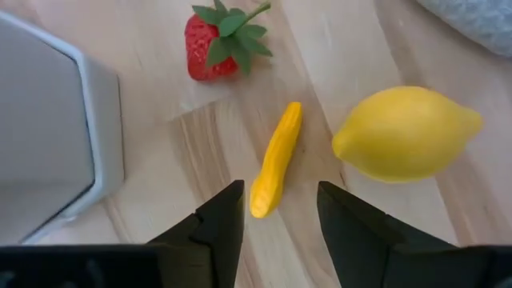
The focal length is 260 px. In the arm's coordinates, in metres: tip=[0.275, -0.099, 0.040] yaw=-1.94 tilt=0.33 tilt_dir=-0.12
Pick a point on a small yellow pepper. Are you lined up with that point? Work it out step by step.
Small yellow pepper: pixel (276, 167)
Going straight down, the gripper lands at: (282, 181)
Gap right in the picture ≈ -0.003 m
Gap up in the picture ≈ 0.007 m
Picture right, in the arm's axes = (cos(yaw), sin(yaw)) = (cos(-1.94), sin(-1.94)) = (-0.361, -0.933)
Picture up, in the arm's axes = (-sin(yaw), cos(yaw)) = (0.933, -0.361)
Move = gap right × picture right + gap up × picture up = -0.003 × (-0.361, -0.933) + 0.007 × (0.933, -0.361) = (0.008, 0.000) m
New position = tip + move = (0.275, -0.099) + (0.008, 0.000) = (0.283, -0.099) m
Length of the move = √(0.008² + 0.000²) = 0.008 m
Lined up (within 0.02 m)? 0.008 < 0.02, so yes
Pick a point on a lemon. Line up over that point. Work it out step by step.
Lemon: pixel (406, 133)
Going straight down, the gripper lands at: (282, 181)
Gap right in the picture ≈ 0.051 m
Gap up in the picture ≈ 0.024 m
Picture right, in the arm's axes = (cos(yaw), sin(yaw)) = (cos(-1.94), sin(-1.94)) = (-0.361, -0.933)
Picture up, in the arm's axes = (-sin(yaw), cos(yaw)) = (0.933, -0.361)
Move = gap right × picture right + gap up × picture up = 0.051 × (-0.361, -0.933) + 0.024 × (0.933, -0.361) = (0.004, -0.056) m
New position = tip + move = (0.275, -0.099) + (0.004, -0.056) = (0.279, -0.155) m
Length of the move = √(0.004² + (-0.056)²) = 0.056 m
Lined up before the move (within 0.02 m)? 0.056 ≥ 0.02, so no
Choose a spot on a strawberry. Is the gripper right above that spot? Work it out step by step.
Strawberry: pixel (214, 46)
Going straight down, the gripper lands at: (282, 181)
Gap right in the picture ≈ -0.030 m
Gap up in the picture ≈ 0.063 m
Picture right, in the arm's axes = (cos(yaw), sin(yaw)) = (cos(-1.94), sin(-1.94)) = (-0.361, -0.933)
Picture up, in the arm's axes = (-sin(yaw), cos(yaw)) = (0.933, -0.361)
Move = gap right × picture right + gap up × picture up = -0.030 × (-0.361, -0.933) + 0.063 × (0.933, -0.361) = (0.070, 0.005) m
New position = tip + move = (0.275, -0.099) + (0.070, 0.005) = (0.345, -0.094) m
Length of the move = √(0.070² + 0.005²) = 0.070 m
Lined up (within 0.02 m)? 0.070 ≥ 0.02, so no
